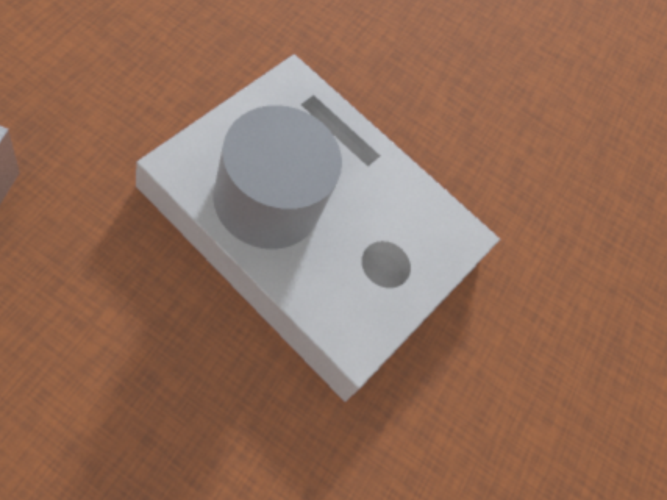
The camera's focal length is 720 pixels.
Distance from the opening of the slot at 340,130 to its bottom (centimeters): 0.7 cm
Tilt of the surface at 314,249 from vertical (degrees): 90 degrees
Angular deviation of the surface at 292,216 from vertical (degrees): 0 degrees
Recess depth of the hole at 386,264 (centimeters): 1.1 cm
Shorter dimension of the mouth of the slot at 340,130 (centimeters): 1.0 cm
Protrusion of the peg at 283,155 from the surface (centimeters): 3.7 cm
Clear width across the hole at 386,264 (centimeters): 2.2 cm
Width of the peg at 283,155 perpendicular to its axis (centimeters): 4.8 cm
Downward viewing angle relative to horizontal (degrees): 61 degrees
